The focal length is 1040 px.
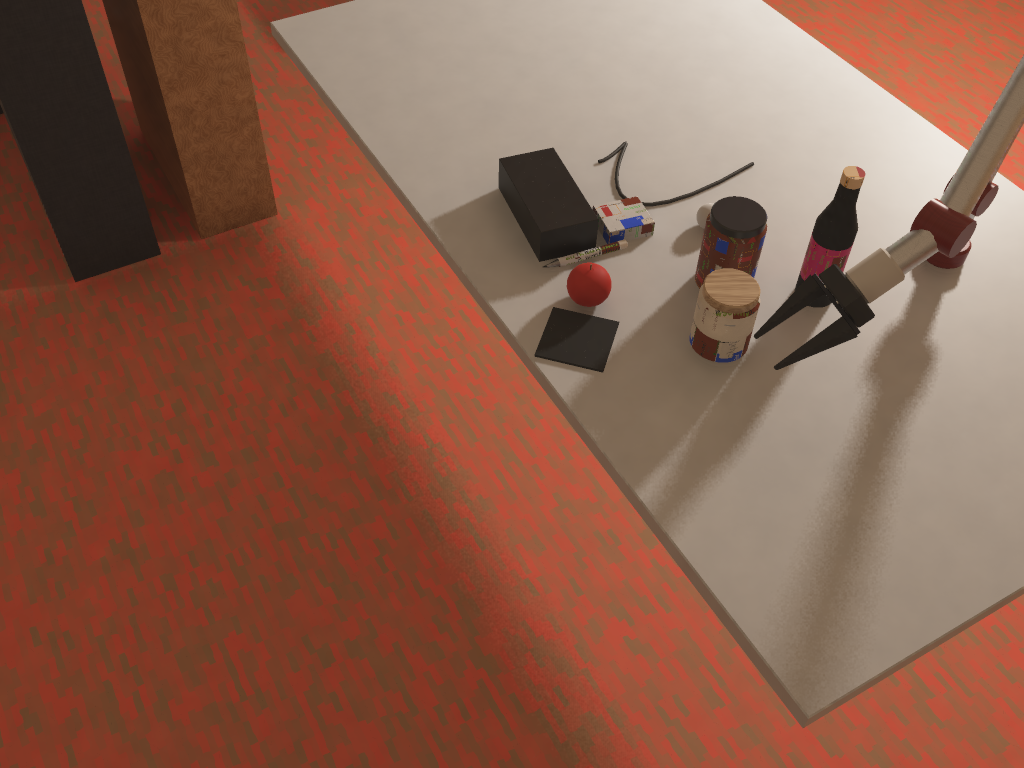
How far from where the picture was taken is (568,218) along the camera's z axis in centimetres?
161.4

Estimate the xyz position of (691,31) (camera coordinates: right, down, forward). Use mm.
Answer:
(360, -707, 2093)

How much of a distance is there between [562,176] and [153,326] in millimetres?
1458

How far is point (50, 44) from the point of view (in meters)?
2.350

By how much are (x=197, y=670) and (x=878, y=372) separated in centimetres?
143.0

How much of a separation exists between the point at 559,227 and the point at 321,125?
191.8 cm

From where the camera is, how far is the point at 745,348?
1.498 m

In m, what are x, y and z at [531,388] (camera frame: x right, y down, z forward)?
(0.049, 0.011, 2.599)

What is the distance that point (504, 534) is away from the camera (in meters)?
2.318

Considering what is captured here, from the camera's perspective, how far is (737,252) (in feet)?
4.953

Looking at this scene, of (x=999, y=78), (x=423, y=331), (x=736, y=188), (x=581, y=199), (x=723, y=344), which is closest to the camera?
(x=723, y=344)

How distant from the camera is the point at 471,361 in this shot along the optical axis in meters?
2.655

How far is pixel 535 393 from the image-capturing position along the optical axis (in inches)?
101.93

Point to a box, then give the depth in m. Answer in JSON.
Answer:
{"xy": [547, 204], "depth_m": 1.636}

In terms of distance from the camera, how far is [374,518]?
92.09 inches

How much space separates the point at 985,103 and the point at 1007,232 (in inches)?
79.40

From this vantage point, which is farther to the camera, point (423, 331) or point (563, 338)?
point (423, 331)

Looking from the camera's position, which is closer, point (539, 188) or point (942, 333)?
point (942, 333)
